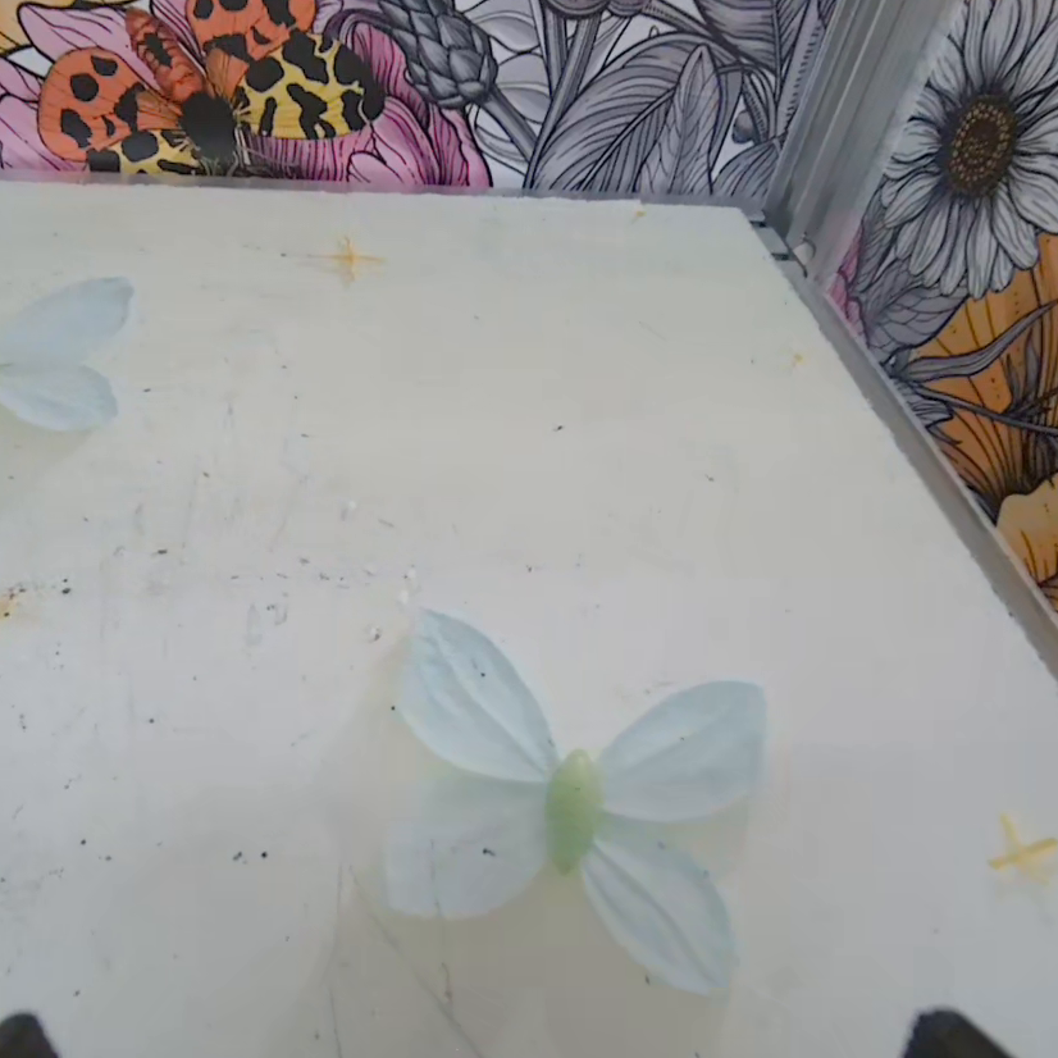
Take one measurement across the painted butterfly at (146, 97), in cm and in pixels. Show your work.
True size ≈ 13.5 cm
Edge pixels: (41, 136), (320, 34)
Size in the image = √((320 - 41)² + (136 - 34)²) = 297 px
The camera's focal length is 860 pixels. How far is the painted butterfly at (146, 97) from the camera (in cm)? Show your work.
Distance from the camera = focal length × true size / size in the image = 860 × 13.5 / 297 = 39.1 cm
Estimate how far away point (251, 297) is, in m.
0.336
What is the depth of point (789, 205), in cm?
46.9
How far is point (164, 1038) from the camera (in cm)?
17.8
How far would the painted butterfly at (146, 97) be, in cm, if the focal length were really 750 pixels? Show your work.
Distance from the camera = focal length × true size / size in the image = 750 × 13.5 / 297 = 34.1 cm
